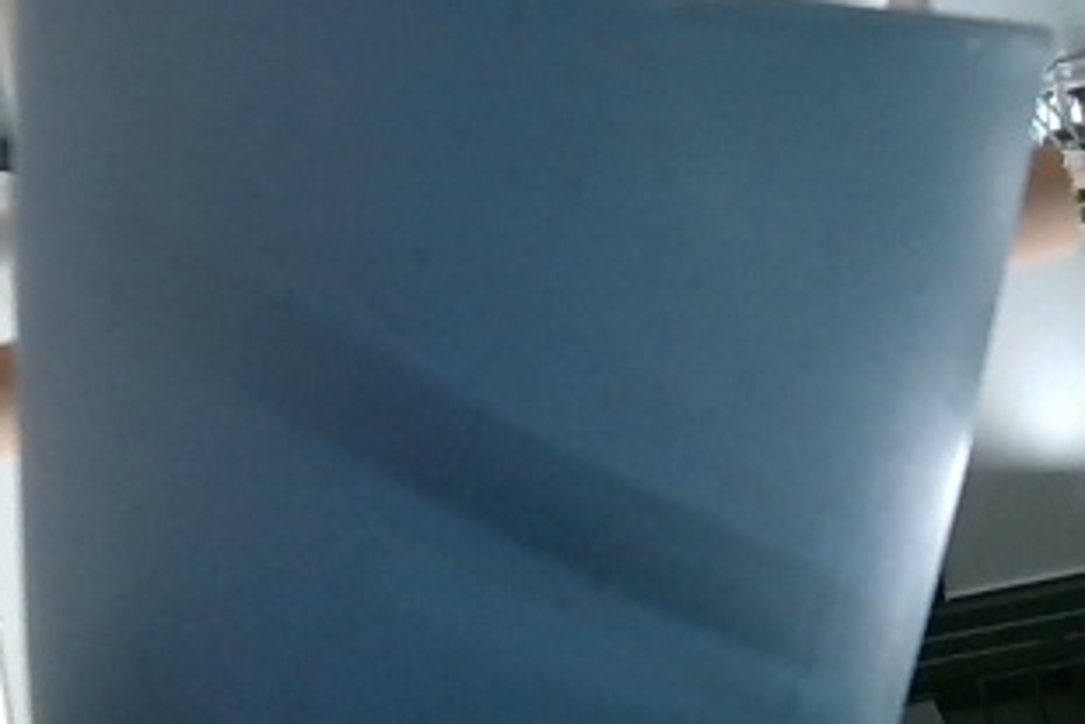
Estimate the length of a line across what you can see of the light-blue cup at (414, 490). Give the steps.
Real span ≈ 6.4 cm
Endpoints: (26, 445), (943, 552)
Apparent span = sqrt((943 - 26)^2 + (552 - 445)^2) = 923 px
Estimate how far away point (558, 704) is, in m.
0.083
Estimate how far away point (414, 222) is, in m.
0.076
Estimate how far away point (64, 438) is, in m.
0.087
